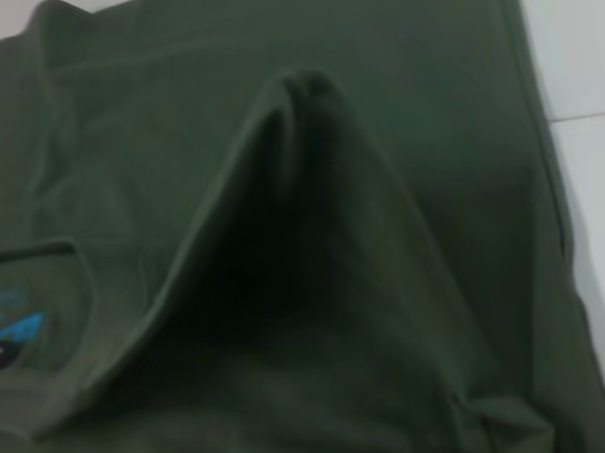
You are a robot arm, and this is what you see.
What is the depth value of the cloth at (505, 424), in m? About 0.23 m from the camera.
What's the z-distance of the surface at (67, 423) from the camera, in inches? Estimated at 12 in.
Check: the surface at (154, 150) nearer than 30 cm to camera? no
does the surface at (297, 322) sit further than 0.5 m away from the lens no
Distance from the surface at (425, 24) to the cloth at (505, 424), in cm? Straight line: 24 cm.
